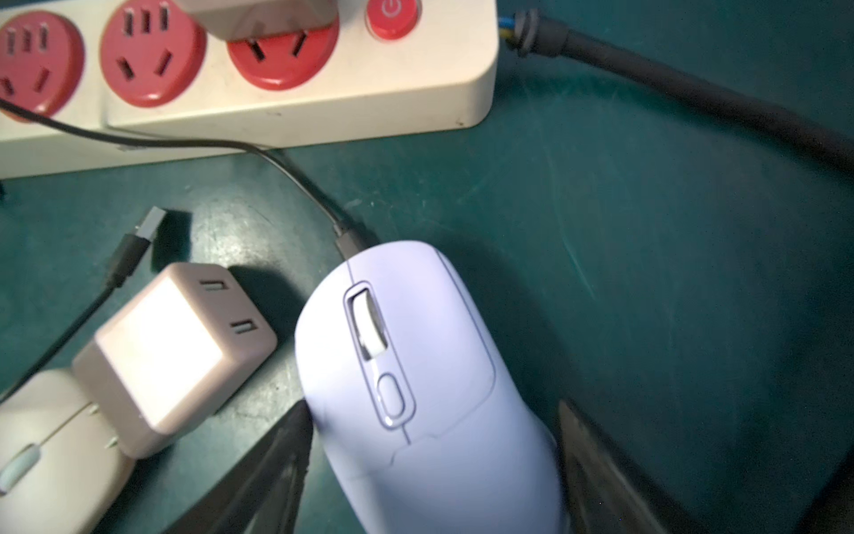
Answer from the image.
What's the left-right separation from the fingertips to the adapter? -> 5.0 cm left
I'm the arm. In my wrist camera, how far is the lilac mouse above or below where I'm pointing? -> 2.7 cm up
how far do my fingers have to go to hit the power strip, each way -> 4.6 cm left, 8.2 cm up and 5.0 cm forward
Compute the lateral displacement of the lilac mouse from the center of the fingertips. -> 0.3 cm left
